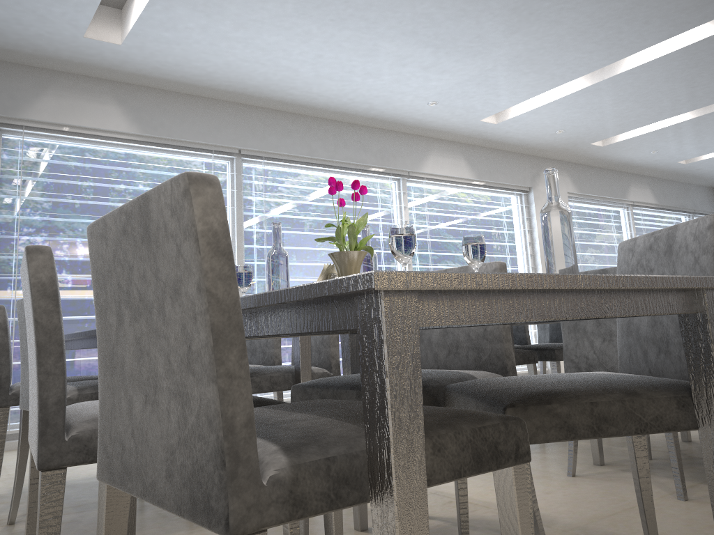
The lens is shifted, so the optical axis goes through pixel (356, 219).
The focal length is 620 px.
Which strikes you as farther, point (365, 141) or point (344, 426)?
point (365, 141)

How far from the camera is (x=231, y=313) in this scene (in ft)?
2.18

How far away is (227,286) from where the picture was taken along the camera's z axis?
67cm

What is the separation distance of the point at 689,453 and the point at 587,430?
79.4 inches

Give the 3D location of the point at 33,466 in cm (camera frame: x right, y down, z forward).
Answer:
(-70, 53, 133)

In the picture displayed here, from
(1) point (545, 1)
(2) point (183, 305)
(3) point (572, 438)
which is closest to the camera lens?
(2) point (183, 305)

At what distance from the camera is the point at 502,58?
4511 millimetres

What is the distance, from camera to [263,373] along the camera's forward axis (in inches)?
90.5

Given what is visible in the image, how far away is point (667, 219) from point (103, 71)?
7.77m

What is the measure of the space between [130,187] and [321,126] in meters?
1.75

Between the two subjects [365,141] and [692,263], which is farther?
[365,141]

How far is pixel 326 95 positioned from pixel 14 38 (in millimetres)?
2229

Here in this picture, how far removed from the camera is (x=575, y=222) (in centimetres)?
761

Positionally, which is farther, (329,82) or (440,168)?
(440,168)

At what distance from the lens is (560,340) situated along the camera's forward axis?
3706 millimetres

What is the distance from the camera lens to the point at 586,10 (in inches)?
153

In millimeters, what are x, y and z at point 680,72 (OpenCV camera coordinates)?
(2595, -1175, 4950)

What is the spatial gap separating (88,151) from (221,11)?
5.25 ft

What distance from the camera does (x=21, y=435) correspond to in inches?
84.3

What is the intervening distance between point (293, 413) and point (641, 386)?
2.04 ft

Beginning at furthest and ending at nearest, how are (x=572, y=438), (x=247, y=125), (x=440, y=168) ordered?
(x=440, y=168) > (x=247, y=125) > (x=572, y=438)

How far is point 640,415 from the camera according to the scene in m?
1.03

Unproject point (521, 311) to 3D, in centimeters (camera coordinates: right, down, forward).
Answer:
(21, 12, 80)
